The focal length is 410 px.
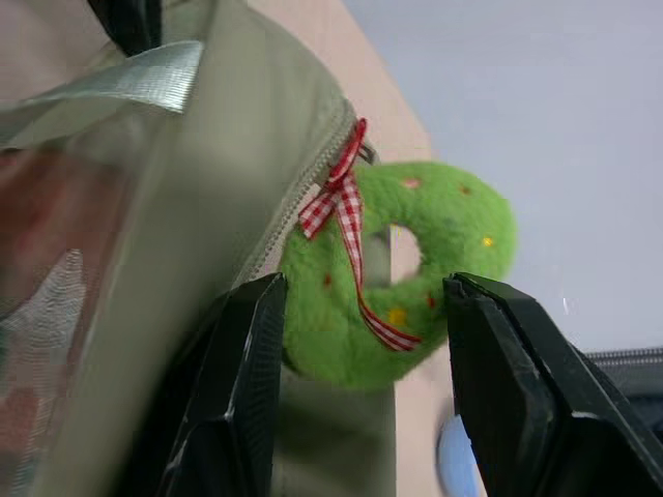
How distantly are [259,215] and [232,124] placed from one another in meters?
0.021

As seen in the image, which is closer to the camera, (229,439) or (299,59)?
(229,439)

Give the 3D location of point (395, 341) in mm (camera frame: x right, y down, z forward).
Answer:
(18, 24, 103)

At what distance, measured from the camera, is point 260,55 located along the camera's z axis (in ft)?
0.318

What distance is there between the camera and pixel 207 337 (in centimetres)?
7.1

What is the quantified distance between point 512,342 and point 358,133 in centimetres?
7.4

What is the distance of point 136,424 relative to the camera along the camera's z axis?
6.2 centimetres

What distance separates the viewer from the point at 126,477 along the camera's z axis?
5.6 centimetres

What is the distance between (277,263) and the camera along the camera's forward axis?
11.8cm

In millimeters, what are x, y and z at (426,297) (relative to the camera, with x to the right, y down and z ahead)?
(26, 13, 104)

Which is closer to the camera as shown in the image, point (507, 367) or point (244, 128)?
point (507, 367)

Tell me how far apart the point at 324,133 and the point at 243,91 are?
0.026 meters

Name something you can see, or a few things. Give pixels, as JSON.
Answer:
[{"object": "green plush keychain", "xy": [399, 273]}]

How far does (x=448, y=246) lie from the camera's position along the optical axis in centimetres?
10.8

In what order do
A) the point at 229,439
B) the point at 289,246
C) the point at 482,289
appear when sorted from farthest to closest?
1. the point at 289,246
2. the point at 482,289
3. the point at 229,439

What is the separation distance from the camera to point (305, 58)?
0.111 meters

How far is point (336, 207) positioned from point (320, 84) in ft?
0.112

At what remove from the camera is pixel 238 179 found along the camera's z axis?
87 mm
